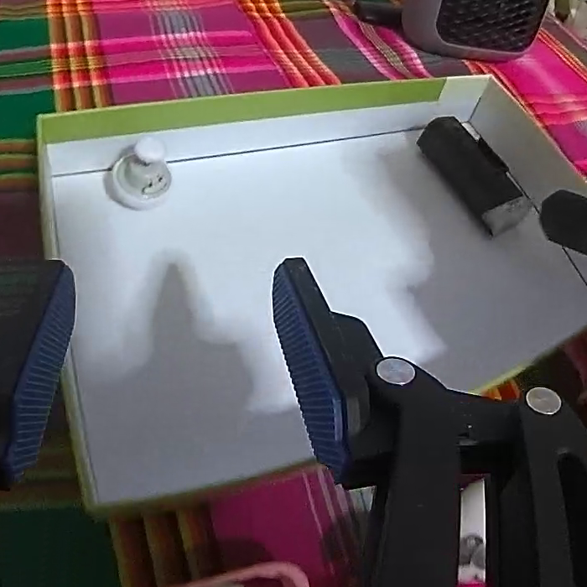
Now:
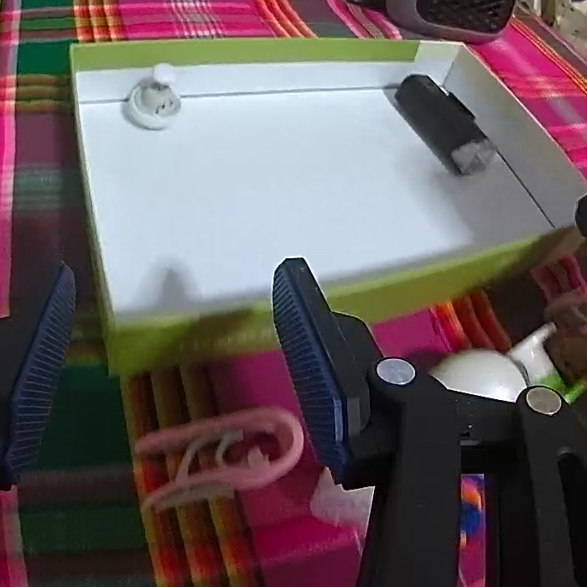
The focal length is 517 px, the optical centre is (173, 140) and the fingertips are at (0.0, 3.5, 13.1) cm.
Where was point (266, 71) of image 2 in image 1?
[268, 126]
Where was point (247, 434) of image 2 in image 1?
[247, 584]
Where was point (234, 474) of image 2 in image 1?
out of view
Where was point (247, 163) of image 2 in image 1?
[249, 245]
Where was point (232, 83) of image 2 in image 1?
[230, 142]
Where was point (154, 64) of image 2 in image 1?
[137, 133]
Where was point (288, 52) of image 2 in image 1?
[293, 104]
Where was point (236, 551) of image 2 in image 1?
out of view
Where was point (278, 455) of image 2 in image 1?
out of view
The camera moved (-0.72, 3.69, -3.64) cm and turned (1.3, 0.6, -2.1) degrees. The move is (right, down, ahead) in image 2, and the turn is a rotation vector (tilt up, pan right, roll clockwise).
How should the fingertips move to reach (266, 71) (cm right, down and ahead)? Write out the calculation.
In image 1: (268, 126)
Lens distortion: small
With the camera's turn undone = (268, 126) rotated by (-1.3, -0.6, 2.1) degrees = (263, 141)
Parallax in y = 141 - 71 = 70 px
Pixels from centre = 141 - 140 = 1 px
Depth = (focal length * move down - pixels from centre * move ahead) / parallax = (517 * 3.69 - 1 * (-3.64)) / 70 = (1907.73 - (-3.64)) / 70 = 1911.37 / 70 = 27.3 cm
Right of the camera = (x - centre x) * depth / focal length = (266 - 173) * 27.3 / 517 = 4.9 cm
Down from the camera = (y - centre y) * depth / focal length = (71 - 140) * 27.3 / 517 = -3.6 cm
Offset = (right, down, depth) - fingertips = (4.9, -3.6, 27.3) - (0.0, 3.5, 13.1) = (4.9, -7.1, 14.2) cm
Between the fingers? no
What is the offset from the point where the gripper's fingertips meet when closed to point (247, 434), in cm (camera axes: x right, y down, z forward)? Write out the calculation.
In image 1: (247, 584)
Lens distortion: too large to triangulate
Estimated depth ≈ 13.6 cm
Right of the camera ≈ 2.2 cm
Down from the camera ≈ 8.8 cm
Offset = (right, down, depth) - fingertips = (2.2, 8.8, 13.6) - (0.0, 3.5, 13.1) = (2.2, 5.3, 0.5) cm
Between the fingers? no
